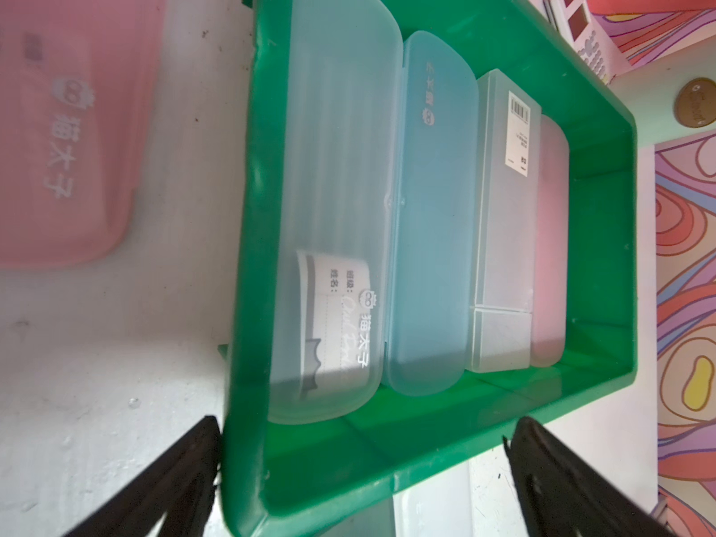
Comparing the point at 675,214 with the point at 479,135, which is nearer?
the point at 479,135

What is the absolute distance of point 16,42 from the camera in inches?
3.77

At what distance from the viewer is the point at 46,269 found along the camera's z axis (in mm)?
108

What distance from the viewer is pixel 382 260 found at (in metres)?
0.153

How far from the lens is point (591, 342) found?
31.0 centimetres

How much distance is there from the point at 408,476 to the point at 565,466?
0.071 meters

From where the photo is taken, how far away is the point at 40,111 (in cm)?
9.8

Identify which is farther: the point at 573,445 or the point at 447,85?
the point at 573,445

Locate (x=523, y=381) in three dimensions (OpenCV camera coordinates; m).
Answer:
(0.126, 0.080, 0.227)

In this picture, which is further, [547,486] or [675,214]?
[675,214]

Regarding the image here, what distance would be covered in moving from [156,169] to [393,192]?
10.9 cm

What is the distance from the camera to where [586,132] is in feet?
0.951

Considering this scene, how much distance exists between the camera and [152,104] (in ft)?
0.421

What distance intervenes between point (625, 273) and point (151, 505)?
0.388m

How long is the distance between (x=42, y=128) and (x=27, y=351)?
7.2 centimetres

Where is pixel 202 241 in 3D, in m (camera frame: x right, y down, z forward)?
(-0.071, -0.012, 0.139)

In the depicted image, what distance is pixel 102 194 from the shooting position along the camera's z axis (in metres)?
0.107

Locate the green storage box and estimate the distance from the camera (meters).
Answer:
(445, 446), 0.139 meters
